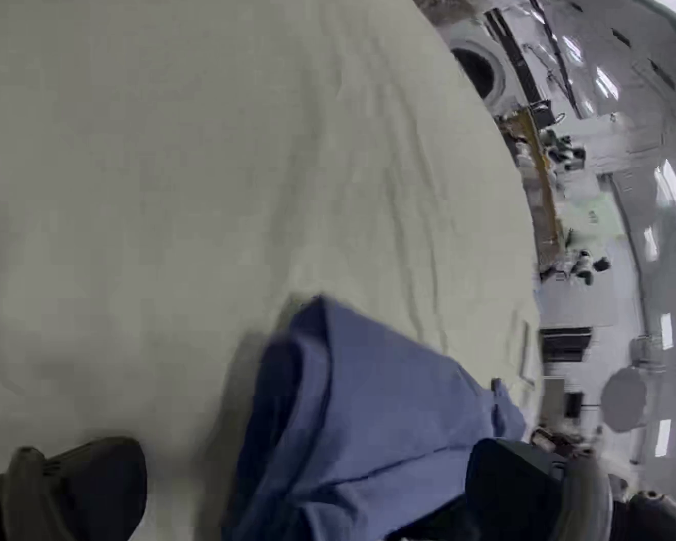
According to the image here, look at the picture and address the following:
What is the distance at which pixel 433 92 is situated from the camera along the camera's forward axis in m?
0.366

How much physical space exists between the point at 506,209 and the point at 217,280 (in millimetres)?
753

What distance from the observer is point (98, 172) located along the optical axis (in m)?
0.073

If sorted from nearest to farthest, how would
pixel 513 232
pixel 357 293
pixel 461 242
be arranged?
1. pixel 357 293
2. pixel 461 242
3. pixel 513 232

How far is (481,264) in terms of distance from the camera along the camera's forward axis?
1.321 ft

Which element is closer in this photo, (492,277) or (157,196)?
(157,196)

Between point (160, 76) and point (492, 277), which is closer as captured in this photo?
point (160, 76)

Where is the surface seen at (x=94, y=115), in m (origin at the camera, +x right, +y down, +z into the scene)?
(-0.085, -0.060, 0.071)

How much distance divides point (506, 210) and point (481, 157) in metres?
0.199

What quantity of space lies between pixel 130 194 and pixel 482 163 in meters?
0.601

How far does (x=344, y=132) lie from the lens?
17.9 centimetres

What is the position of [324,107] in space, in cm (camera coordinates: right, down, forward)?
(-0.6, -10.3, 16.7)

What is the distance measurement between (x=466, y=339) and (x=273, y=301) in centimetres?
28.9

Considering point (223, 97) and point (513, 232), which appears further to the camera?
point (513, 232)

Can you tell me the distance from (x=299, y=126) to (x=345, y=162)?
0.039 metres

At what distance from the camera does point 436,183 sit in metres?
0.295

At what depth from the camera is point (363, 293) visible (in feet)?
0.567

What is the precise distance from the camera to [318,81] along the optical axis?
167 millimetres

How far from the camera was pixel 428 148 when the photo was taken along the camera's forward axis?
0.297 m

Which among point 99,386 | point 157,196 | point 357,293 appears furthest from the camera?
point 357,293

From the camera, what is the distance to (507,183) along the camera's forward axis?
76.9 cm

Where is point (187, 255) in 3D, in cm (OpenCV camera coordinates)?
(-5.4, -0.6, 9.7)

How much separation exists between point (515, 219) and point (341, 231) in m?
0.835
